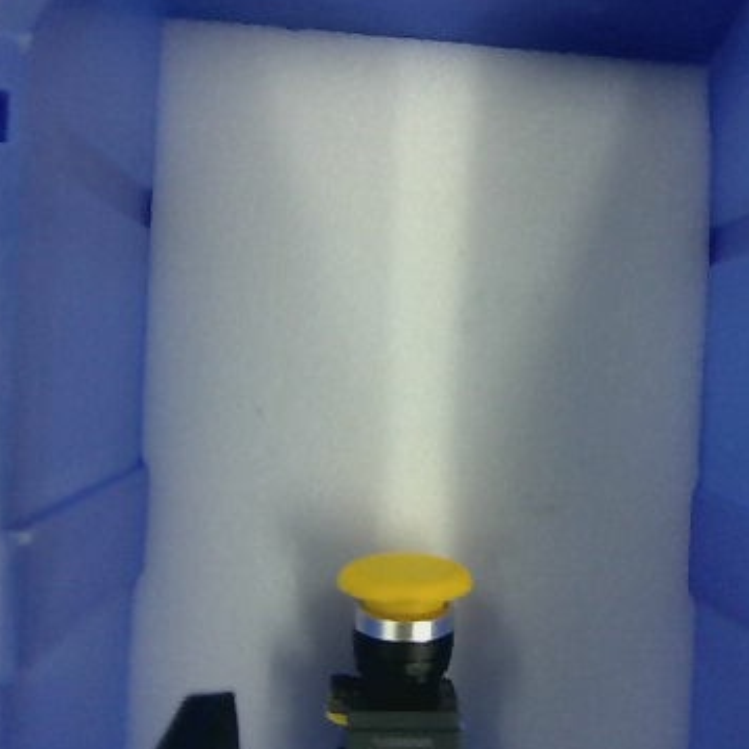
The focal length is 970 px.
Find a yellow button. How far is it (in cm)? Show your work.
Position in the image: (400, 586)
Endpoints: (339, 586), (471, 586)
Span in pixels = 471 - 339 = 132 px
Physical span ~ 3.8 cm
Depth = focal length * physical span / span in pixels = 970 * 3.8 / 132 = 27.9 cm
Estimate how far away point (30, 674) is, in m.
0.205
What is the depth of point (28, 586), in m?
0.200
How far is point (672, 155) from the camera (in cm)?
31.3
